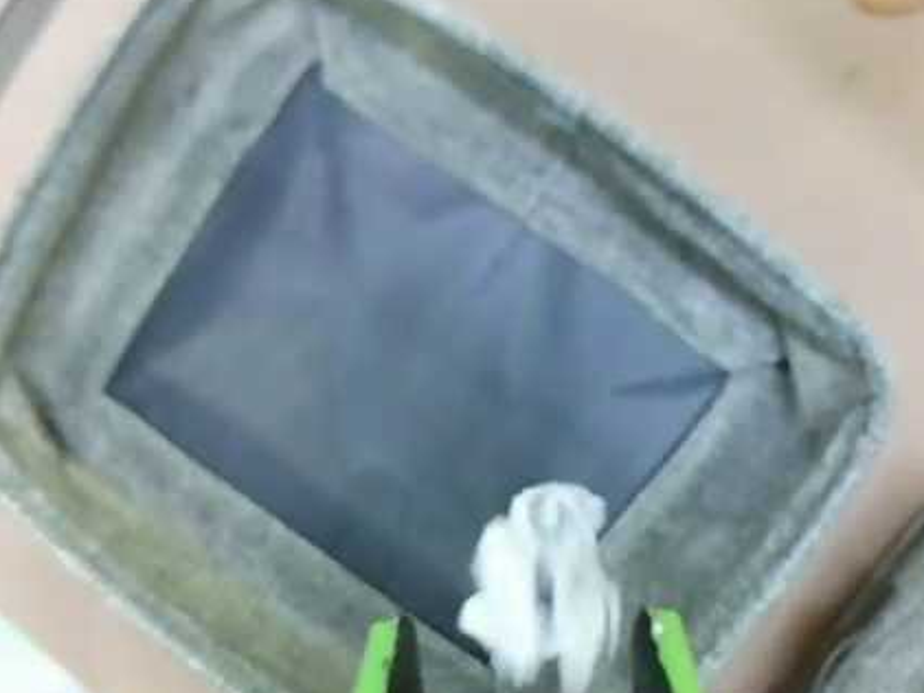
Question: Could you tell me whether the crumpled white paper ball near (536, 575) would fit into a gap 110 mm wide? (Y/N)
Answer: Y

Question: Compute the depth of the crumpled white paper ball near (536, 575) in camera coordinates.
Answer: 298 mm

